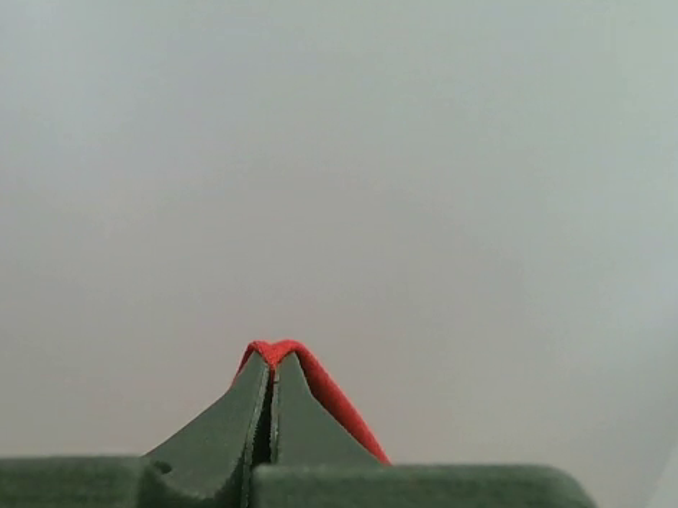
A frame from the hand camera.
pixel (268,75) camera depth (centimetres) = 68.9
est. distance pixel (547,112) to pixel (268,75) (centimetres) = 38.1
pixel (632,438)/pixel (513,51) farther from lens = pixel (632,438)
